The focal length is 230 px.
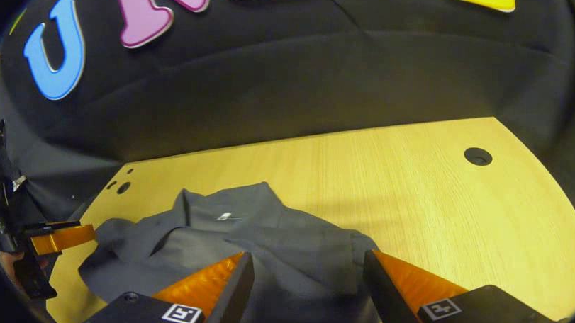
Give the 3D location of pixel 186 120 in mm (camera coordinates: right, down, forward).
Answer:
(-214, -98, 440)

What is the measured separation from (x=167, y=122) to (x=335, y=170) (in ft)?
1.219

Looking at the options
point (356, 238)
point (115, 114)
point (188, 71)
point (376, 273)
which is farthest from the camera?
point (115, 114)

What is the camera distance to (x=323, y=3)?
0.236m

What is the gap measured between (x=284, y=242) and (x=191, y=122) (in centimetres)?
34.3

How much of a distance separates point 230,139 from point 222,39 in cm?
25.5

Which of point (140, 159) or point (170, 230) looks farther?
point (140, 159)

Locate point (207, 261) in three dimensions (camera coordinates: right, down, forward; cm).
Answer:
(-11.0, 15.1, 26.6)

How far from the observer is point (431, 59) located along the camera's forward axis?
0.280 metres

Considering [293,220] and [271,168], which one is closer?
[293,220]

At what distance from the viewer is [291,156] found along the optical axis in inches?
16.64

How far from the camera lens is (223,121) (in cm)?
44.1

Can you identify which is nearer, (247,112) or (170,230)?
(170,230)

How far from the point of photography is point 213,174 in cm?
45.1

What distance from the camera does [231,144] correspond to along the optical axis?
0.507m

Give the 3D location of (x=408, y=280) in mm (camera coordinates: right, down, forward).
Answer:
(63, 72, 91)

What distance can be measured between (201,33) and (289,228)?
1.138 feet

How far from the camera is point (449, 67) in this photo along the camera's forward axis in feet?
0.930

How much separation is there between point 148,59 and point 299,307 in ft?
1.534

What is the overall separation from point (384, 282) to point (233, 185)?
33.9cm

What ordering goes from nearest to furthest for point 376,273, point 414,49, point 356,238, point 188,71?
point 376,273 < point 356,238 < point 414,49 < point 188,71

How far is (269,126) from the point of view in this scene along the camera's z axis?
0.448 metres

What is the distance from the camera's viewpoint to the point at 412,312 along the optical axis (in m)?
0.064
